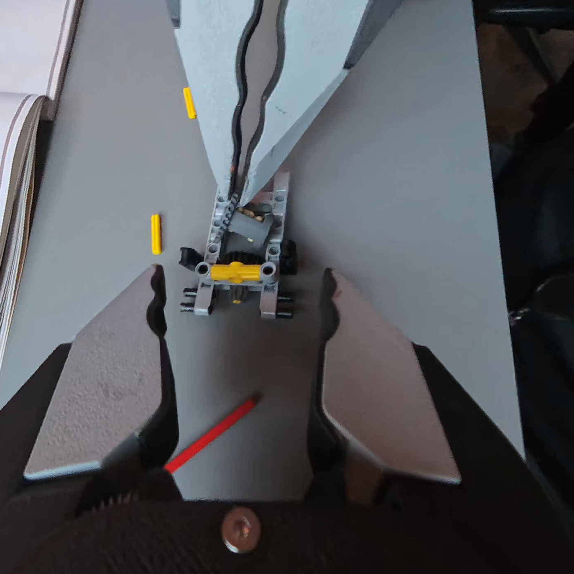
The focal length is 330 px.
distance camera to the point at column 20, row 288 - 15.8 cm
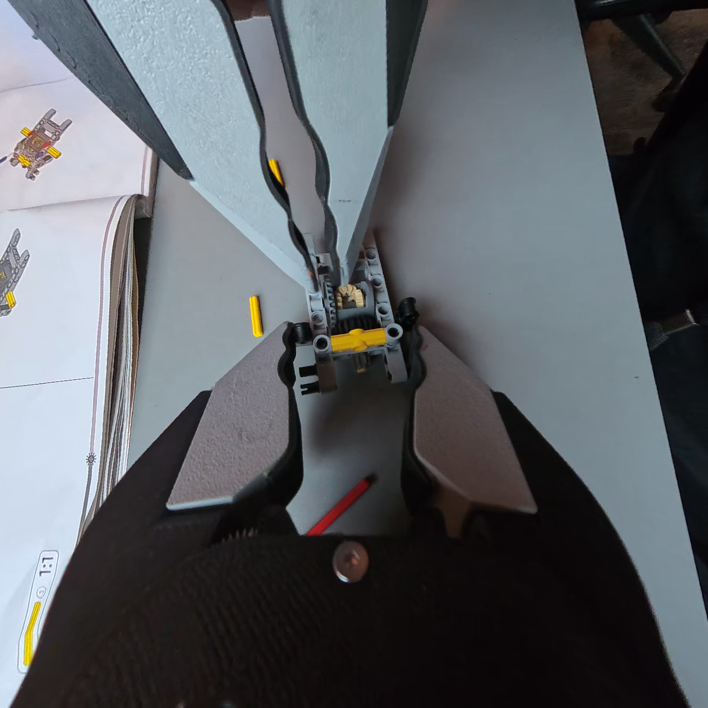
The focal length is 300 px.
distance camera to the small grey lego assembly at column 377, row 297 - 14.9 cm
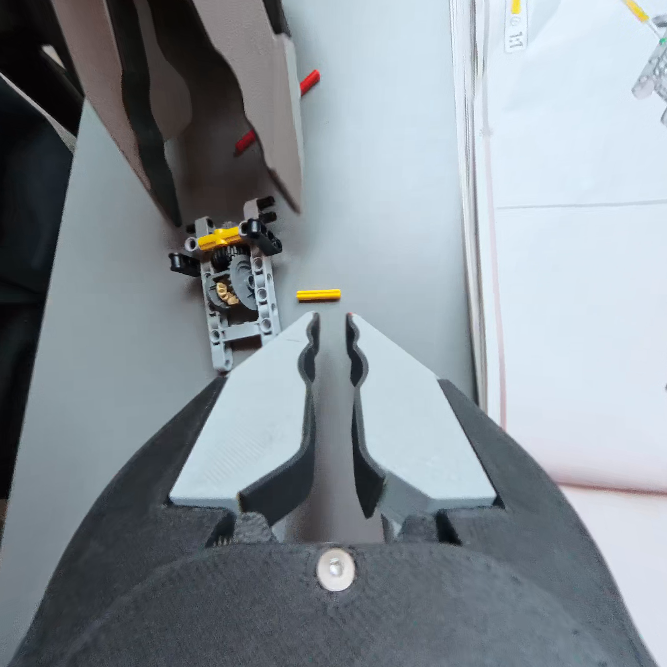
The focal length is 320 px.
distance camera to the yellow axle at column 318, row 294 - 17.1 cm
